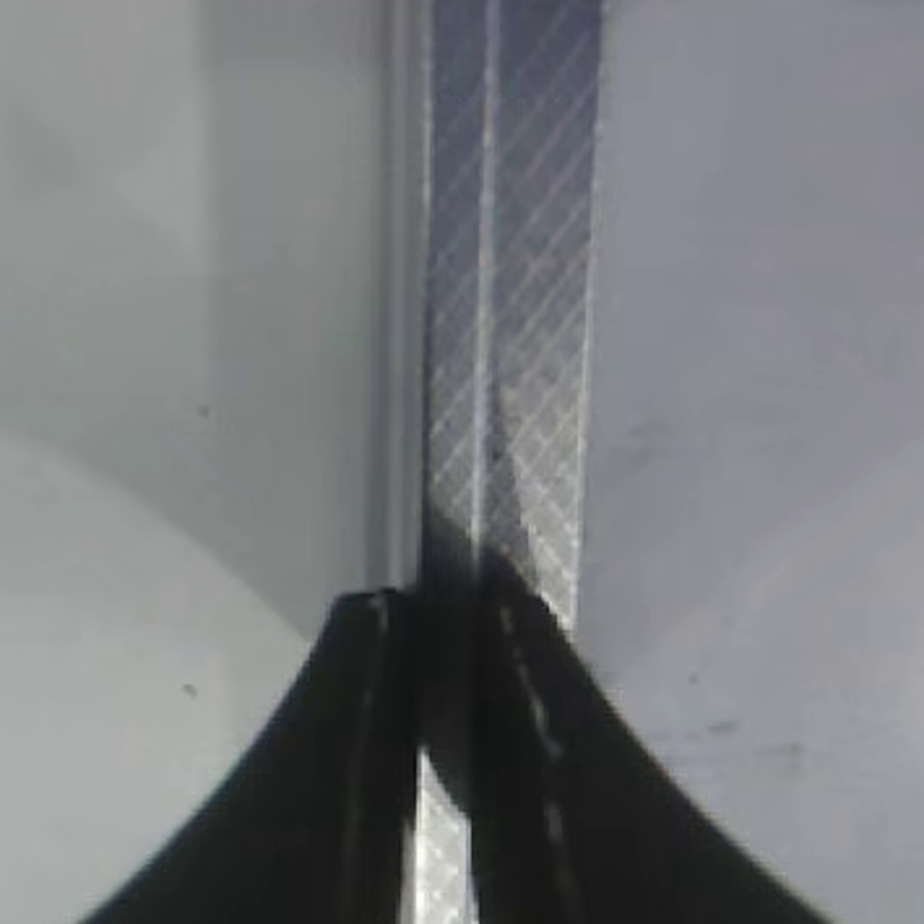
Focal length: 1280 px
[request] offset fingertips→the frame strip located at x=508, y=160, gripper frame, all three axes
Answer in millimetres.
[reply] Estimate: 5 mm to the right, 53 mm up and 3 mm forward.
